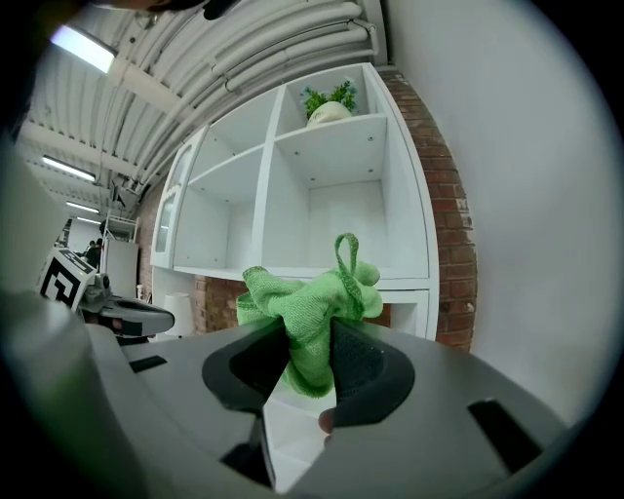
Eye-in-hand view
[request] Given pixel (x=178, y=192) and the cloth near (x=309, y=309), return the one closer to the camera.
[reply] cloth near (x=309, y=309)
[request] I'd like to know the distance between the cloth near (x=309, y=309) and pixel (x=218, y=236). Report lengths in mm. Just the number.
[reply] 660
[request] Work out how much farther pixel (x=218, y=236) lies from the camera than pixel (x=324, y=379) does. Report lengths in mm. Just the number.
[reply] 504
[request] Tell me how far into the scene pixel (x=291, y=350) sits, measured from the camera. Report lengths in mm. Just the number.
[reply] 94
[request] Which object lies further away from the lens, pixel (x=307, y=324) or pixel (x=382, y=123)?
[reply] pixel (x=382, y=123)
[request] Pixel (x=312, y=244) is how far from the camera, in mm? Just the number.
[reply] 494
